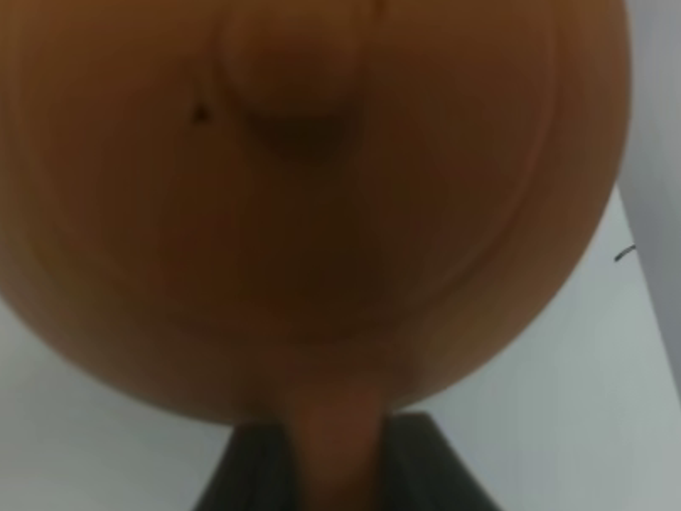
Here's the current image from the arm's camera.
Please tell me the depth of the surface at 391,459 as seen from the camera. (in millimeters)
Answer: 104 mm
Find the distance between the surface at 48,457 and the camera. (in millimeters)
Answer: 208 mm
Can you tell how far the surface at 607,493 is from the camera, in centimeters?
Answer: 33.1 cm
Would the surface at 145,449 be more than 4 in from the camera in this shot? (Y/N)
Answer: Y
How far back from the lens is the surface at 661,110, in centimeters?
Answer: 35.1 cm
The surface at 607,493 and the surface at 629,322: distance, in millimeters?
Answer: 55 mm
